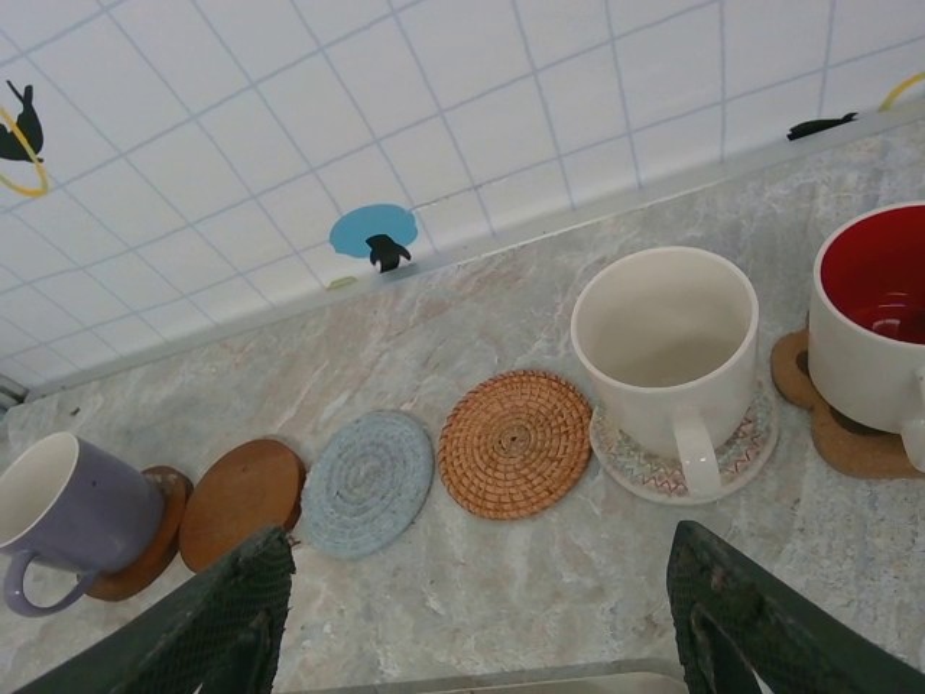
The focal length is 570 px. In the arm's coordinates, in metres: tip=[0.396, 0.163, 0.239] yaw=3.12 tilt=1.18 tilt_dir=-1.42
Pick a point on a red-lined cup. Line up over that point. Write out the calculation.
Red-lined cup: pixel (869, 271)
Going straight down, the gripper lands: below the image
Gap right in the image ≈ 0.144 m
Gap up in the image ≈ 0.180 m
Image right, in the arm's axes = (cos(yaw), sin(yaw)) = (cos(3.12), sin(3.12)) = (-1.000, 0.022)
Image up, in the arm's axes = (-sin(yaw), cos(yaw)) = (-0.022, -1.000)
Move = gap right * image right + gap up * image up = 0.144 * (-1.000, 0.022) + 0.180 * (-0.022, -1.000) = (-0.148, -0.177) m
Target = tip + move = (0.396, 0.163) + (-0.148, -0.177) = (0.248, -0.014) m
Distance to move = sqrt((-0.148)^2 + (-0.177)^2) = 0.231 m
Already lined up (within 0.02 m)? 0.231 >= 0.02, so no
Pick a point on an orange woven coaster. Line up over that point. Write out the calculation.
Orange woven coaster: pixel (515, 441)
Going straight down, the gripper lands: below the image
Gap right in the image ≈ -0.068 m
Gap up in the image ≈ 0.156 m
Image right, in the arm's axes = (cos(yaw), sin(yaw)) = (cos(3.12), sin(3.12)) = (-1.000, 0.022)
Image up, in the arm's axes = (-sin(yaw), cos(yaw)) = (-0.022, -1.000)
Move = gap right * image right + gap up * image up = -0.068 * (-1.000, 0.022) + 0.156 * (-0.022, -1.000) = (0.065, -0.157) m
Target = tip + move = (0.396, 0.163) + (0.065, -0.157) = (0.461, 0.006) m
Distance to move = sqrt(0.065^2 + (-0.157)^2) = 0.170 m
Already lined up (within 0.02 m)? 0.170 >= 0.02, so no
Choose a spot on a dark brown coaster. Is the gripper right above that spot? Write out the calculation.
Dark brown coaster: pixel (856, 448)
Going straight down, the gripper lands: below the image
Gap right in the image ≈ 0.114 m
Gap up in the image ≈ 0.108 m
Image right, in the arm's axes = (cos(yaw), sin(yaw)) = (cos(3.12), sin(3.12)) = (-1.000, 0.022)
Image up, in the arm's axes = (-sin(yaw), cos(yaw)) = (-0.022, -1.000)
Move = gap right * image right + gap up * image up = 0.114 * (-1.000, 0.022) + 0.108 * (-0.022, -1.000) = (-0.116, -0.105) m
Target = tip + move = (0.396, 0.163) + (-0.116, -0.105) = (0.280, 0.058) m
Distance to move = sqrt((-0.116)^2 + (-0.105)^2) = 0.156 m
Lined up (within 0.02 m)? 0.156 >= 0.02, so no
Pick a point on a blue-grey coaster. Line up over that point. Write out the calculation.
Blue-grey coaster: pixel (364, 495)
Going straight down, the gripper lands: below the image
Gap right in the image ≈ -0.178 m
Gap up in the image ≈ 0.138 m
Image right, in the arm's axes = (cos(yaw), sin(yaw)) = (cos(3.12), sin(3.12)) = (-1.000, 0.022)
Image up, in the arm's axes = (-sin(yaw), cos(yaw)) = (-0.022, -1.000)
Move = gap right * image right + gap up * image up = -0.178 * (-1.000, 0.022) + 0.138 * (-0.022, -1.000) = (0.175, -0.142) m
Target = tip + move = (0.396, 0.163) + (0.175, -0.142) = (0.571, 0.021) m
Distance to move = sqrt(0.175^2 + (-0.142)^2) = 0.225 m
Already lined up (within 0.02 m)? 0.225 >= 0.02, so no
